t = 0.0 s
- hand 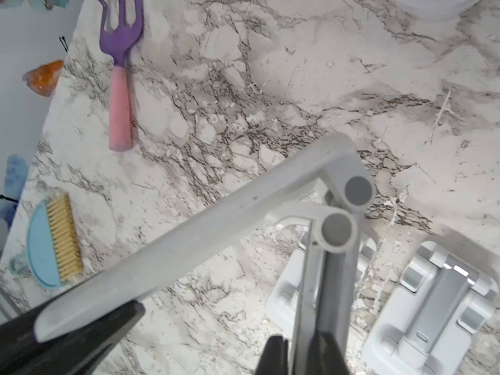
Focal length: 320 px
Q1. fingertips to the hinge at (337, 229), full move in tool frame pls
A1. 1.2 centimeters to the right; 3.4 centimeters up; 1.1 centimeters forward

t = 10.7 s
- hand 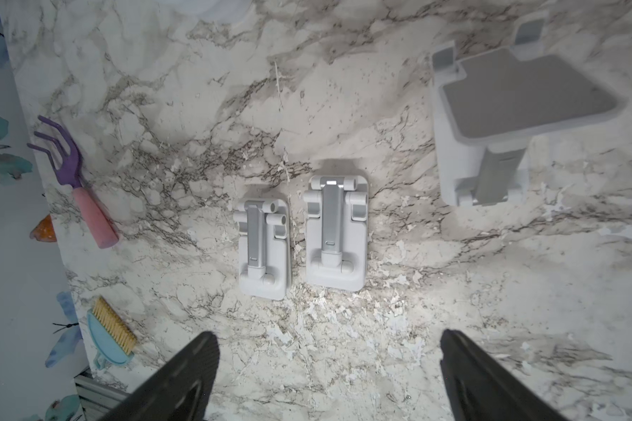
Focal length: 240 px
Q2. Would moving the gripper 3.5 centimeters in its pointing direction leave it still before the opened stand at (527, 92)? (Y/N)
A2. Y

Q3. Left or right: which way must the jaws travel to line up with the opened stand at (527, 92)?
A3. right

